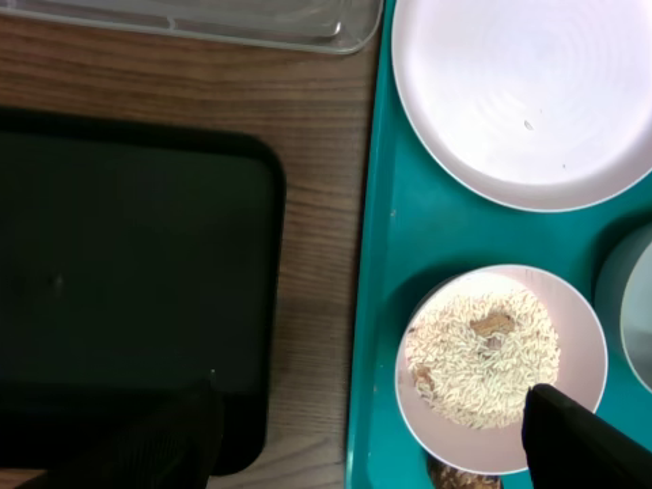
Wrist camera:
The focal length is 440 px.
In image space from the wrist cam, does the gripper go up or down toward the white plate located at (550,86)?
Answer: Up
How much lateral travel brings the tool tip in line with the white plate located at (550,86) in cm?
Answer: 10.7 centimeters to the right
How far apart are the fingertips and the teal tray located at (442,232) in cm?
Answer: Around 18.9 centimeters
Where is the black tray located at (112,218) left-right relative to the gripper fingers, and how far in cm?
Answer: 15.3 centimeters to the left
Homework: in the wrist camera image, how far above or below the gripper axis is the small white bowl located at (480,450) in cm?
Answer: 15.1 centimeters down
Is the small white bowl located at (480,450) to your left, gripper-wise?
Answer: No
Teleop check — nudging the hand 19 centimeters forward, would it still be short of the small white bowl located at (480,450)?
Answer: No
